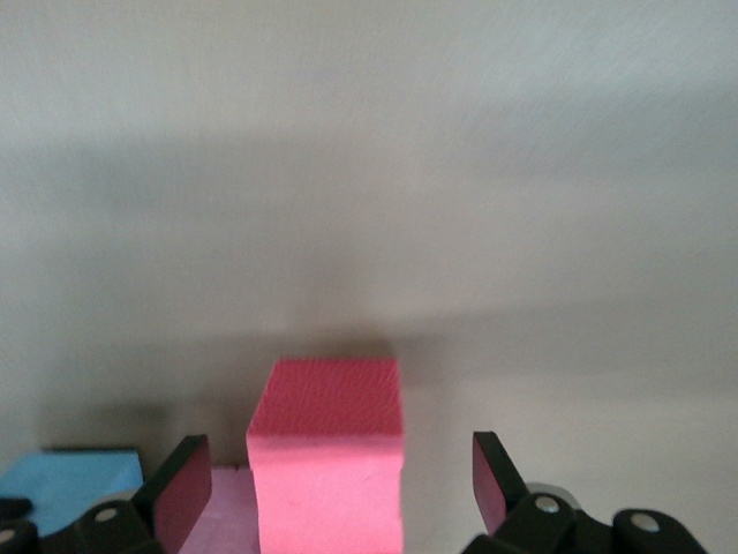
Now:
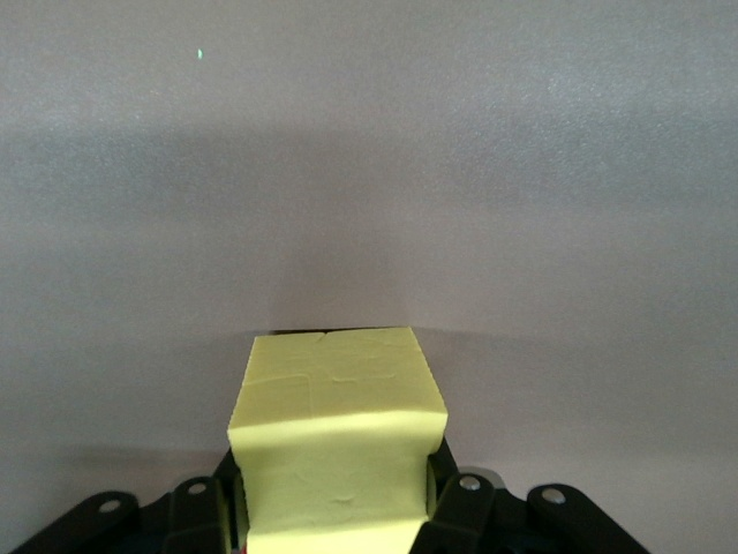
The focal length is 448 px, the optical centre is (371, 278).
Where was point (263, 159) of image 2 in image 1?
[254, 49]
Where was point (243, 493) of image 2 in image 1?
on the gripper
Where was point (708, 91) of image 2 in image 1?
out of view
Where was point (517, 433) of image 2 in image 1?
[503, 304]
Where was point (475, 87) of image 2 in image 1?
out of view
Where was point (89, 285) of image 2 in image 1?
[105, 182]
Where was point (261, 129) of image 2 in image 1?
[250, 20]
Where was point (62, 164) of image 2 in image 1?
[73, 65]
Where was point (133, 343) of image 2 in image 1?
[147, 235]
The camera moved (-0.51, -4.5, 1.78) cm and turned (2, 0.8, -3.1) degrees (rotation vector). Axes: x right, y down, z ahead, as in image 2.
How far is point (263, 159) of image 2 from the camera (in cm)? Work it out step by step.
Match in image 1: (254, 49)
Lens distortion: small
Without the rotation = (254, 49) rotated by (-2, -0.8, 3.1) degrees = (261, 62)
Parallax in y = 62 − 159 = -97 px
Pixels from centre = 62 − 278 = -216 px
Depth = (focal length × move down − pixels from centre × move ahead) ÷ parallax = (448 × (-4.5) − (-216) × 1.78) ÷ (-97) = (-2016 − (-384.48)) ÷ (-97) = -1631.52 ÷ (-97) = 16.8 cm
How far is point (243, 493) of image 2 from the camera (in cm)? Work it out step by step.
Match in image 1: it moves with the camera, so can't triangulate
Depth ≈ 12.9 cm
